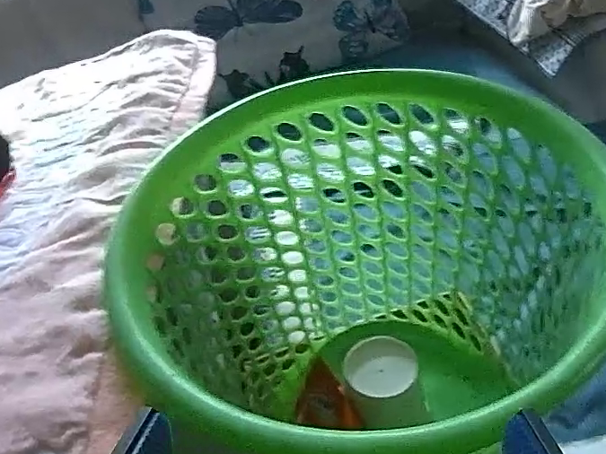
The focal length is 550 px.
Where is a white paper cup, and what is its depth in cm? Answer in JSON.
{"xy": [379, 368], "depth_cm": 38.7}
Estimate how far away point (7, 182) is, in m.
0.381
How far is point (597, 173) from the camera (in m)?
0.265
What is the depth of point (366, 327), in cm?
49.0
